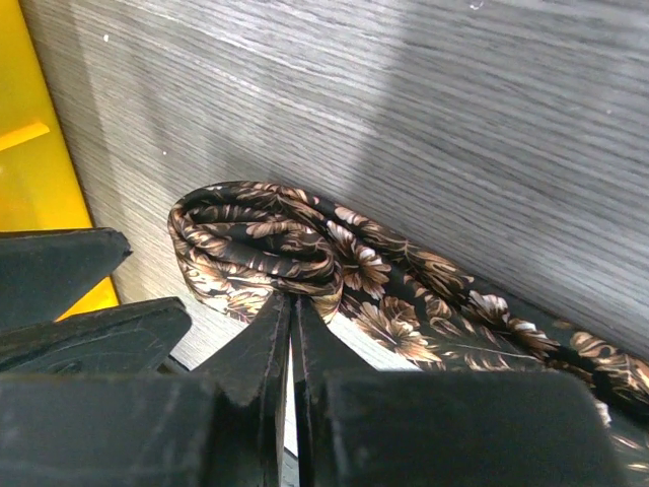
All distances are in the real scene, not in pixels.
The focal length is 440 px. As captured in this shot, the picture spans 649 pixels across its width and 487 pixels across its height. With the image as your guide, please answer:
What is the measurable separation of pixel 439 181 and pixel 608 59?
41 millimetres

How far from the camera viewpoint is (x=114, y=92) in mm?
170

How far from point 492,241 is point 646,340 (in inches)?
1.56

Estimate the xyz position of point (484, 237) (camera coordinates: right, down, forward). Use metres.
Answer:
(0.040, -0.001, 0.112)

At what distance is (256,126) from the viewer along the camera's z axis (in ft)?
0.447

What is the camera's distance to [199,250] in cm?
13.5

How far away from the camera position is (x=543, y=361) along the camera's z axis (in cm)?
11.0

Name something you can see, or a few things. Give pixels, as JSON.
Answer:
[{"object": "brown leaf-print tie", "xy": [279, 238]}]

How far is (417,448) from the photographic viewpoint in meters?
0.031

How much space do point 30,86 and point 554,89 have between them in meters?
0.208

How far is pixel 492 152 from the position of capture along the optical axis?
0.100 meters

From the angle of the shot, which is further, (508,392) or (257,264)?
(257,264)

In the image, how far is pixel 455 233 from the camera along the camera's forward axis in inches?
4.59

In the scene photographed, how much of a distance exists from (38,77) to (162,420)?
21.6 cm

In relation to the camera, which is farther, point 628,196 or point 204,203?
point 204,203

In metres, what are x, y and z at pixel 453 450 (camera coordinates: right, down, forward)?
(0.009, 0.015, 0.031)

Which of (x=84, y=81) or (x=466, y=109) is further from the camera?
(x=84, y=81)

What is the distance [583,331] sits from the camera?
0.105m
